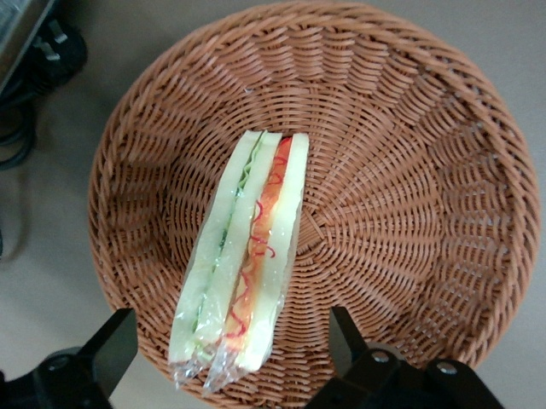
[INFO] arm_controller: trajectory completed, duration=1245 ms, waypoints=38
Operator: What distance is the round reddish-brown wicker basket located at (409, 214) from the camera at in inches? A rough figure will do.
Robot: 10 in
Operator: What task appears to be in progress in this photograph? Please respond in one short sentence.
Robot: A robotic gripper appears to be picking up or placing a wrapped sandwich in a wicker basket.
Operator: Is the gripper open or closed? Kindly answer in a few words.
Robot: The gripper is open.
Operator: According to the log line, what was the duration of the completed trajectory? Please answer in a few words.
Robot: 1245 ms
Operator: Say the depth of the spot at (126, 264). (in inches) A rough figure will do.
Robot: 10 in
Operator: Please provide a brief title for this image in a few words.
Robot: Wrapped Sandwich in a Wicker Basket
Operator: What's the depth of the plastic-wrapped white-bread sandwich wedge located at (242, 255) in this frame in inches? A rough figure will do.
Robot: 7 in
